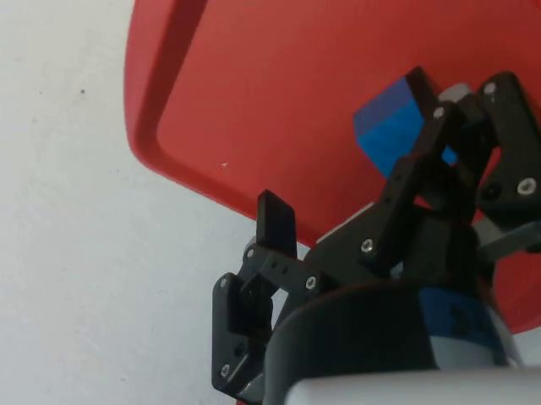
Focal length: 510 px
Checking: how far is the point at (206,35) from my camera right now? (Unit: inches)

13.3 in.

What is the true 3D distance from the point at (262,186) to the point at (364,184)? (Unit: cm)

7.7 cm.

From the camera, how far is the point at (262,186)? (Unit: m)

0.393 m.

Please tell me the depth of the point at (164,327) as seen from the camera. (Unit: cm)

47.8 cm.

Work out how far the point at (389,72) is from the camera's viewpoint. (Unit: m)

0.341 m.

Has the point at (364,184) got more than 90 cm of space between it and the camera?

No.

